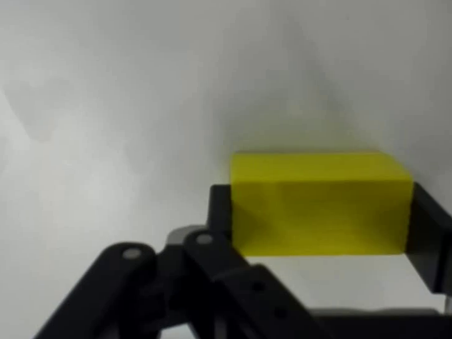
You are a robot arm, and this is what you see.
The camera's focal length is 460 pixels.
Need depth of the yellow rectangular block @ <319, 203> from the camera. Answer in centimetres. Maybe 14.9 centimetres.
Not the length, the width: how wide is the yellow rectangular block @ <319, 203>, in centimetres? Maybe 3.7 centimetres.
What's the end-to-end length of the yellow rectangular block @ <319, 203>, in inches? 2.3 inches.
